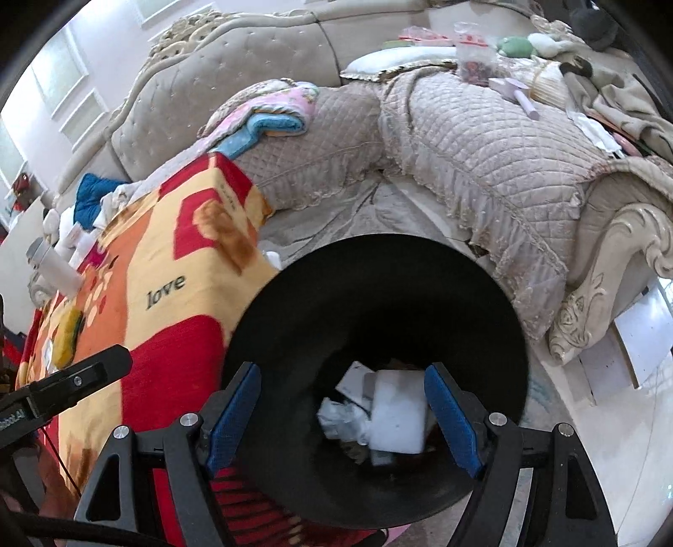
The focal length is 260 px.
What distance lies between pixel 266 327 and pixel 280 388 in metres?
0.056

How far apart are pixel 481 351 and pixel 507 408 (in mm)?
58

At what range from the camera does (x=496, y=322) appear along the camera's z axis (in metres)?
0.150

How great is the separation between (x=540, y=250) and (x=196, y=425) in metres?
0.570

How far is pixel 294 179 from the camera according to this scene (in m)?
0.957

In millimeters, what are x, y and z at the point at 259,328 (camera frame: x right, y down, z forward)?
(-62, 23, 197)

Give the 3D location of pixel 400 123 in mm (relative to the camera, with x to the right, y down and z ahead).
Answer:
(221, -631, 759)

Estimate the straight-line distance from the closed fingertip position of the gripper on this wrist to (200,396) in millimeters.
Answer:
99

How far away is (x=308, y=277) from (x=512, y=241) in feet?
1.657

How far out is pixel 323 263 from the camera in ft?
0.680

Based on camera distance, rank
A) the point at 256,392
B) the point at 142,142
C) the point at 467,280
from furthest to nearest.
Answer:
the point at 142,142
the point at 467,280
the point at 256,392

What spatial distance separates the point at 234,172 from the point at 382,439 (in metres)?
0.530

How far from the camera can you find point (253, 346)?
19.3cm

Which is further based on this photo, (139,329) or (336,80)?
(336,80)

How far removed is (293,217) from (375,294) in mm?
896

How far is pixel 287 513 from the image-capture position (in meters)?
0.126

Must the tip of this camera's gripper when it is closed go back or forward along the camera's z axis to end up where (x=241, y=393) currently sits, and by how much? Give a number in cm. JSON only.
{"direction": "back", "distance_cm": 3.9}

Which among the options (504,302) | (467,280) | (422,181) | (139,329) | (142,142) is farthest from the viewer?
(142,142)

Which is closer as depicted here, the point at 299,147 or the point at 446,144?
the point at 446,144

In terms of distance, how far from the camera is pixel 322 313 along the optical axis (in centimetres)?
22.9

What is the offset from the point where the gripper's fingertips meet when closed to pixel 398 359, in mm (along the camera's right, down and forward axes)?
(63, 28, 136)

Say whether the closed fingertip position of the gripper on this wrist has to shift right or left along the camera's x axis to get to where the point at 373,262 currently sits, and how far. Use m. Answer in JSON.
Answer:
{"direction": "right", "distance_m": 0.027}

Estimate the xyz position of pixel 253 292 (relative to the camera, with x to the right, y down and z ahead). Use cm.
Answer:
(-9.9, -0.8, 29.0)

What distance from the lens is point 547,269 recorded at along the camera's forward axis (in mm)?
388

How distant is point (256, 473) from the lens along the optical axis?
12.8cm

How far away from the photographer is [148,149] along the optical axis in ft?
3.472
